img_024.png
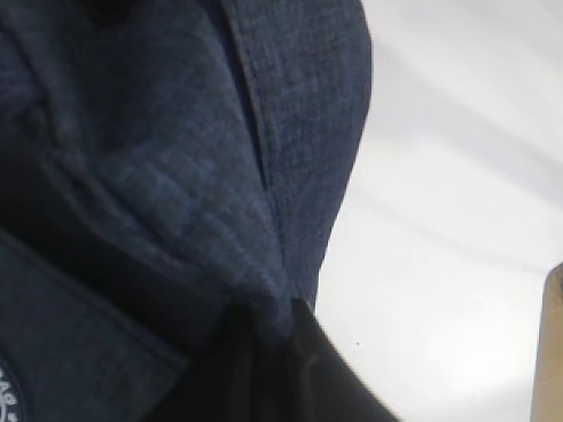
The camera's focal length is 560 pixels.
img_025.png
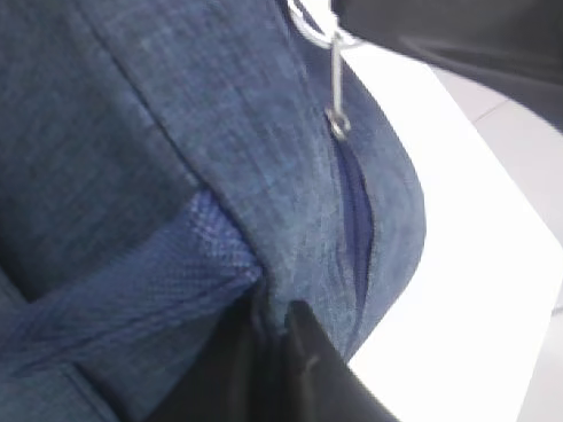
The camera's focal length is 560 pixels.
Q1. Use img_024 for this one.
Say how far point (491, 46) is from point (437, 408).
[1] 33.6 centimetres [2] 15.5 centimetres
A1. 1

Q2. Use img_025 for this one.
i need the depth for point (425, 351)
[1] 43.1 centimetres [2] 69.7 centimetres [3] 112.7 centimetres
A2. 1

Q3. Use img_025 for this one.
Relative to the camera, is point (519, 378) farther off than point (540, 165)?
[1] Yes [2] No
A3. 2

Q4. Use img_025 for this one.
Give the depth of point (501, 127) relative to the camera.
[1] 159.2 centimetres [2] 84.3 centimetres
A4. 2

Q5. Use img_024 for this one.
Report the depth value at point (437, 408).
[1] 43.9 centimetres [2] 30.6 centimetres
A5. 2

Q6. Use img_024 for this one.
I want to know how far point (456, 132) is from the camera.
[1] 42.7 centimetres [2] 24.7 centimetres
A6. 1

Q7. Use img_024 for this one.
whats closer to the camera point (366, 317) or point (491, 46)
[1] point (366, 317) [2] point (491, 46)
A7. 1

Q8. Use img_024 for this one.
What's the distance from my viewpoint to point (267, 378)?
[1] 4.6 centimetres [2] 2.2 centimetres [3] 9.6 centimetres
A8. 3

